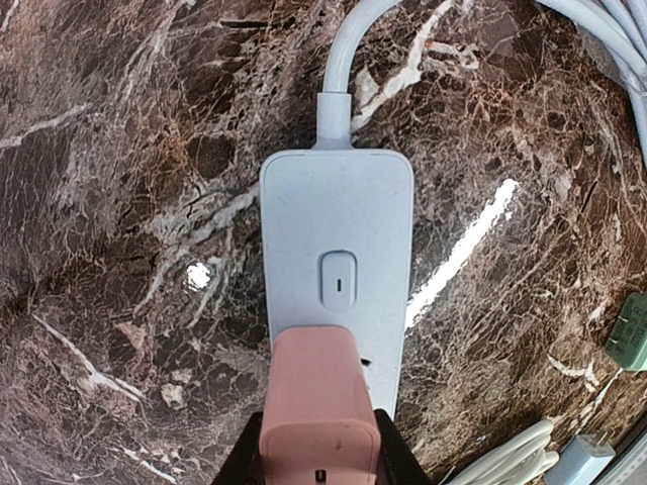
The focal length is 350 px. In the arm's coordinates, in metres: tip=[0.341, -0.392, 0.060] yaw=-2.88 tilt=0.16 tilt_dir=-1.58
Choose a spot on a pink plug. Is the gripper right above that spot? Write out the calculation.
Pink plug: at (319, 409)
Going straight down, the gripper lands at: (316, 344)
Offset right in the image: about -0.001 m
Offset up in the image: about 0.022 m (measured parallel to the ground, though from here the point appears below the landing spot)
Image right, in the arm's axes = (cos(yaw), sin(yaw)) = (cos(-2.88), sin(-2.88)) = (-0.966, -0.259)
Image up, in the arm's axes = (-sin(yaw), cos(yaw)) = (0.259, -0.966)
Move = offset right * image right + offset up * image up = -0.001 * (-0.966, -0.259) + 0.022 * (0.259, -0.966) = (0.007, -0.021) m
Goal = tip + move = (0.341, -0.392) + (0.007, -0.021) = (0.348, -0.413) m
Length of the move = sqrt(0.007^2 + (-0.021)^2) = 0.022 m
Lined up (within 0.02 m)? 0.022 >= 0.02, so no
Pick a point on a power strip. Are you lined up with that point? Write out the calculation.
Power strip: at (337, 232)
Going straight down, the gripper lands at: (316, 344)
Offset right in the image: about 0.005 m
Offset up in the image: about 0.054 m
Image right, in the arm's axes = (cos(yaw), sin(yaw)) = (cos(-2.88), sin(-2.88)) = (-0.966, -0.259)
Image up, in the arm's axes = (-sin(yaw), cos(yaw)) = (0.259, -0.966)
Move = offset right * image right + offset up * image up = 0.005 * (-0.966, -0.259) + 0.054 * (0.259, -0.966) = (0.009, -0.053) m
Goal = tip + move = (0.341, -0.392) + (0.009, -0.053) = (0.350, -0.445) m
Length of the move = sqrt(0.009^2 + (-0.053)^2) = 0.054 m
Lined up (within 0.02 m)? 0.054 >= 0.02, so no
